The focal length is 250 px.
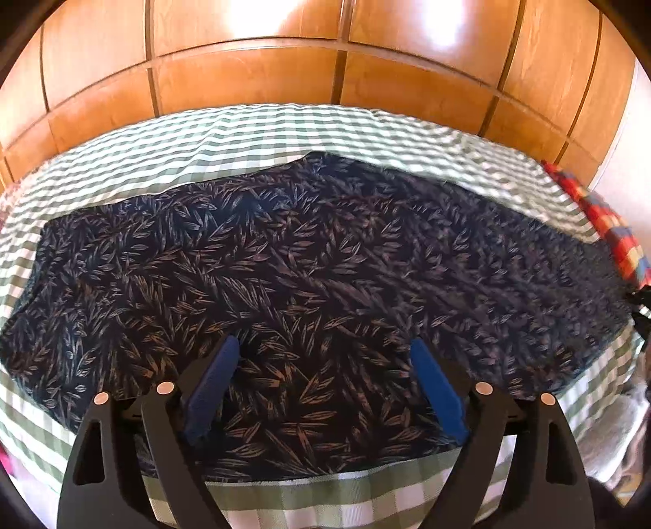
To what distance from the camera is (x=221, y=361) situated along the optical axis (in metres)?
0.09

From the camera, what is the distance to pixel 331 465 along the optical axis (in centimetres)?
7.8

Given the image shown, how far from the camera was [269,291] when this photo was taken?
14.4 cm

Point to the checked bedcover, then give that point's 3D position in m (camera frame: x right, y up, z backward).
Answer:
[252,134], at (-0.100, 0.187, -0.296)

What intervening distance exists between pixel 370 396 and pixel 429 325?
0.06m

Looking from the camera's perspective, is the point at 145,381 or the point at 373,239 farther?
the point at 373,239

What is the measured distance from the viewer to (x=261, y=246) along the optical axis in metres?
0.17

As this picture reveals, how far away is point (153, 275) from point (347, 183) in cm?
17.7

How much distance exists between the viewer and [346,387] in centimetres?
11.0

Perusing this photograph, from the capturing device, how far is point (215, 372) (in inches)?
3.27

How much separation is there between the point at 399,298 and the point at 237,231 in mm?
119

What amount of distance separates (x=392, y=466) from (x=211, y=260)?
0.16 meters

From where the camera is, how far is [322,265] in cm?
16.3

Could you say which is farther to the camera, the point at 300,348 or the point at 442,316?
the point at 442,316

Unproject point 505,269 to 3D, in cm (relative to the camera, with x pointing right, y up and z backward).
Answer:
(15.7, 0.3, -18.0)

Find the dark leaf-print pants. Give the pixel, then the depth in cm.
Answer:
(309, 277), 15.6 cm

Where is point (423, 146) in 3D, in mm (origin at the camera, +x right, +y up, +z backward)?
(150, 195, -333)

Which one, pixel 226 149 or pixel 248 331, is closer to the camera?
pixel 248 331

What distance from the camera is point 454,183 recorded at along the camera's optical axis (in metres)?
0.27
